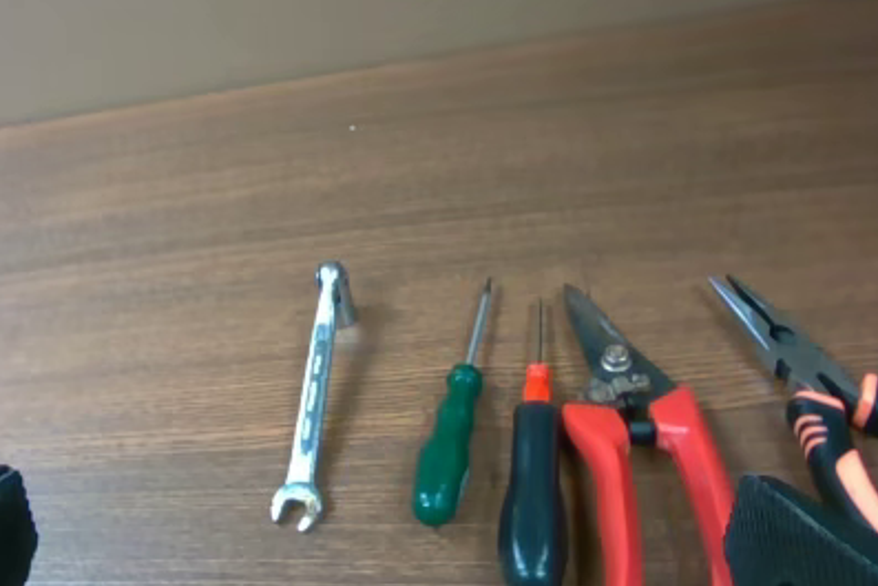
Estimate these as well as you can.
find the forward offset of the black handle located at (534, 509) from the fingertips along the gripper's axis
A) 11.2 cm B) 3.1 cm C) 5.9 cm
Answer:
A
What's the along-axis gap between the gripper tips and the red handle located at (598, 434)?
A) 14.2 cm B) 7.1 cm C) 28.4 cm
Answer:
A
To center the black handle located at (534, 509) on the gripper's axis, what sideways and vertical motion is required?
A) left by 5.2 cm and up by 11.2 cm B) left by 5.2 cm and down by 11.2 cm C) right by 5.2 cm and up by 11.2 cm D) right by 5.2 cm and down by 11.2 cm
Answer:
D
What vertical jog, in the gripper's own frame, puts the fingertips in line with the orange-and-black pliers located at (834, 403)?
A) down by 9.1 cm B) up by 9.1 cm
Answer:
A
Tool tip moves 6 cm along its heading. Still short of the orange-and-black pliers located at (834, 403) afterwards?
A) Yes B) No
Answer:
A
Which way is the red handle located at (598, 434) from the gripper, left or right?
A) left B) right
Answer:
B
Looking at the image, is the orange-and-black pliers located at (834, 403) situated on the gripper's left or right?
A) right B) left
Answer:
A
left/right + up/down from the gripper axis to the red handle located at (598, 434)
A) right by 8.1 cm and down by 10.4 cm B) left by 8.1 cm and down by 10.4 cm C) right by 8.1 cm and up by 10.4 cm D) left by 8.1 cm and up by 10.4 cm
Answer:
A
